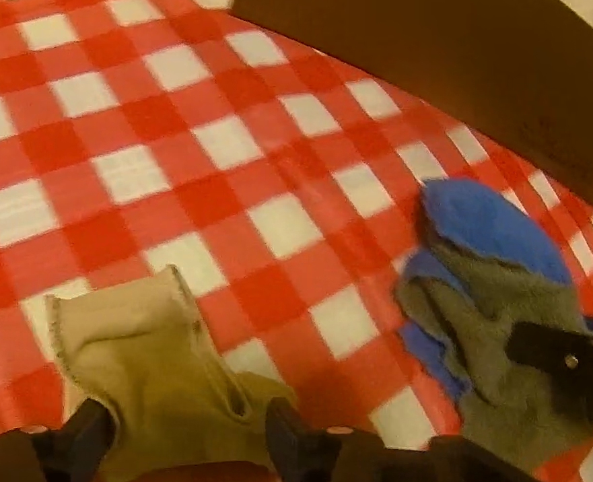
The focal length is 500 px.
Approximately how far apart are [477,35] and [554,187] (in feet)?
0.46

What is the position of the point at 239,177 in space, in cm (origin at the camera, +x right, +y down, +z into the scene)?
(-2.7, -3.0, 23.9)

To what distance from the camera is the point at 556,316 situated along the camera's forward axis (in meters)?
0.22

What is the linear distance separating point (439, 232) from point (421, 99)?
0.410 feet

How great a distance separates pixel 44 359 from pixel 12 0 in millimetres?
218

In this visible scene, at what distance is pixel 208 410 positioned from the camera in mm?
152

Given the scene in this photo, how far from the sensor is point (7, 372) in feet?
0.51

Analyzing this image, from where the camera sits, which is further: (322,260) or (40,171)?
(322,260)

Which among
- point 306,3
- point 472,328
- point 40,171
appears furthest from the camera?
point 306,3

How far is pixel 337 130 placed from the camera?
27.8 centimetres

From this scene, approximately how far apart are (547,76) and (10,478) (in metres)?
0.34

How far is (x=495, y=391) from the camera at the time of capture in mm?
218

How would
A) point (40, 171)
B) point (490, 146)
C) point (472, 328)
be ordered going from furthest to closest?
1. point (490, 146)
2. point (472, 328)
3. point (40, 171)

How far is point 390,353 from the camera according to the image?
227 mm

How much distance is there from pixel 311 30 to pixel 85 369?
0.24 metres

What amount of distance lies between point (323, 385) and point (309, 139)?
0.13m

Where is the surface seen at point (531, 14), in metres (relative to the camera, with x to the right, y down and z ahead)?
(0.143, -0.132, 0.250)

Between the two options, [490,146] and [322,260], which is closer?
[322,260]

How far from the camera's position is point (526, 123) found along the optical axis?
1.050 ft

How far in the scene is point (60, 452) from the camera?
0.10m

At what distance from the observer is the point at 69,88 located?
0.740 ft

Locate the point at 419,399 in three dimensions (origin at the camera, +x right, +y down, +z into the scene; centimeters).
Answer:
(5.9, 7.1, 22.1)

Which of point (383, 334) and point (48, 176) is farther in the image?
point (383, 334)
